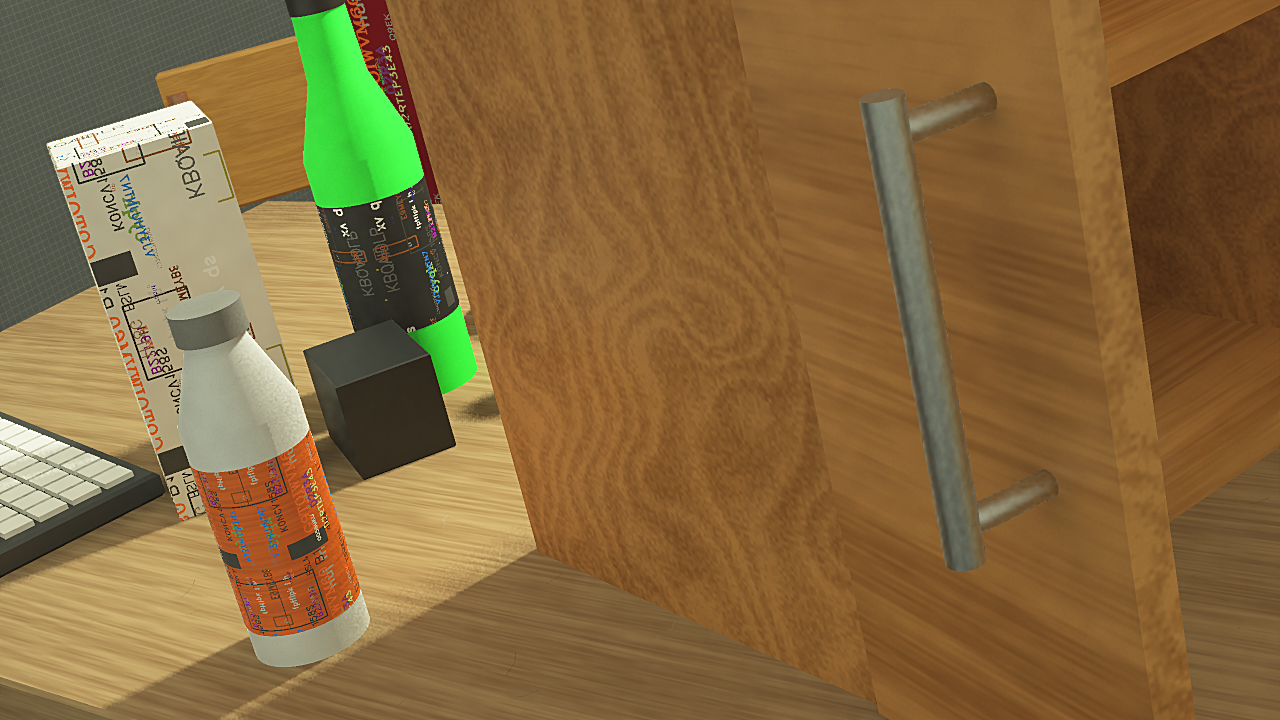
How much extra distance from the camera does the box seen at 380,398 have compared with the spot at 485,138? Report lengths in mm. Leave out the unit.
216
Could you estimate how much farther the spot at 366,269 is from the camera than the bottle seen at 263,488? Report lengths in mm. Leave out the unit.
249
Guess how far the spot at 384,371 is from the lens. Report lengths in mm. Leave out the unit.
925
Depth estimate for the spot at 1158,398, please. Report lengths in mm. Leave out the unit.
787
Q: distance between the box seen at 380,398 and the bottle seen at 263,488? Report lengths in mm. Leave out the unit.
188
What's the depth of the spot at 1032,466 in this frame? Report lengths in mm. Leave out the unit.
502
From where the camera stands, is the spot at 790,708 or the spot at 29,457 closer?
spot at 790,708
